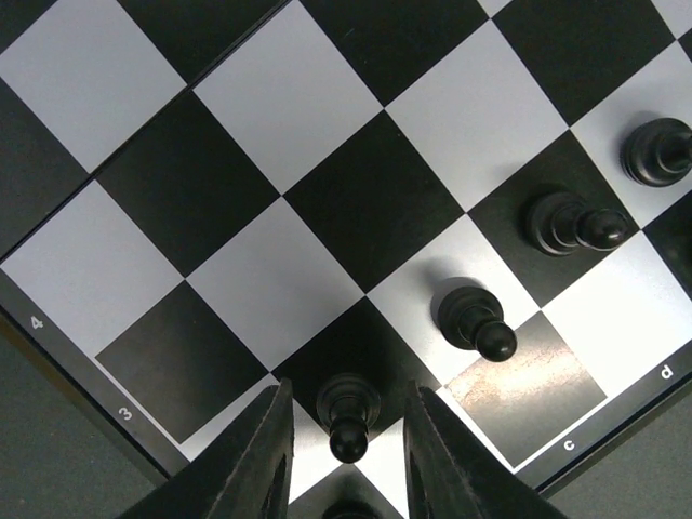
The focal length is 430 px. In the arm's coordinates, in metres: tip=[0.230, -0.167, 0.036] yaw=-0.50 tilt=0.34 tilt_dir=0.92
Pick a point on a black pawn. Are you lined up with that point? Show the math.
Black pawn: pixel (348, 413)
Where the gripper would land: (350, 409)
Error right in the image ≈ 0.000 m
Error up in the image ≈ -0.001 m
Image right, in the arm's axes = (cos(yaw), sin(yaw)) = (cos(-0.50), sin(-0.50)) = (0.878, -0.479)
Image up, in the arm's axes = (-sin(yaw), cos(yaw)) = (0.479, 0.878)
Move = error right × image right + error up × image up = 0.000 × (0.878, -0.479) + (-0.001) × (0.479, 0.878) = (0.000, -0.001) m
New position = tip + move = (0.230, -0.167) + (0.000, -0.001) = (0.230, -0.168) m
Length of the move = √(0.000² + (-0.001)²) = 0.001 m
Lined up (within 0.02 m)? 0.001 < 0.02, so yes
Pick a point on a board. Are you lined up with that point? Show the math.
Board: pixel (271, 130)
Where the gripper would land: (350, 409)
Error right in the image ≈ -0.018 m
Error up in the image ≈ 0.063 m
Image right, in the arm's axes = (cos(yaw), sin(yaw)) = (cos(-0.50), sin(-0.50)) = (0.878, -0.479)
Image up, in the arm's axes = (-sin(yaw), cos(yaw)) = (0.479, 0.878)
Move = error right × image right + error up × image up = -0.018 × (0.878, -0.479) + 0.063 × (0.479, 0.878) = (0.014, 0.064) m
New position = tip + move = (0.230, -0.167) + (0.014, 0.064) = (0.244, -0.103) m
Length of the move = √(0.014² + 0.064²) = 0.066 m
Lined up (within 0.02 m)? 0.066 ≥ 0.02, so no
